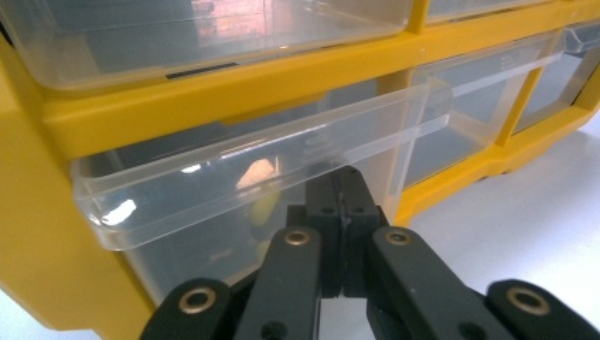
Prompt: Say how much deeper point column 563, row 77 sits than point column 79, row 172. Answer in a sentence.
Response: Along the depth axis, point column 563, row 77 lies beyond point column 79, row 172 by 0.160 m.

Prompt: Estimate the distance from the camera to point column 154, row 223. Answer in a sentence.
Response: From the viewpoint of this photo, point column 154, row 223 is 0.064 m away.

Prompt: Length of the straight line joining point column 79, row 172 and point column 201, row 74? Answer in a sentence.
Response: Point column 201, row 74 lies at a distance from point column 79, row 172 of about 0.038 m.

Prompt: Please compare point column 350, row 258 and point column 457, row 265 and say which is nearer to the camera. Answer in a sentence.
Response: Between point column 457, row 265 and point column 350, row 258, the nearer to the camera turns out to be point column 350, row 258.

Prompt: What's the as-the-crow-flies distance from point column 563, row 77 to point column 350, row 258? Answer in a sentence.
Response: The Euclidean distance from point column 563, row 77 to point column 350, row 258 measures 0.256 m.

Prompt: How far would I have to move to get from point column 13, row 259 to point column 457, row 265 in a straight line? Answer in a sentence.
Response: The direct distance between point column 13, row 259 and point column 457, row 265 works out to 0.189 m.

Prompt: Find the depth of point column 13, row 259. Answer in a sentence.
Response: In this image, the depth of point column 13, row 259 is roughly 0.071 m.

Prompt: How far is point column 201, row 74 from where the picture was taken? Answer in a sentence.
Response: From the look of it, point column 201, row 74 is 0.083 m from the camera.

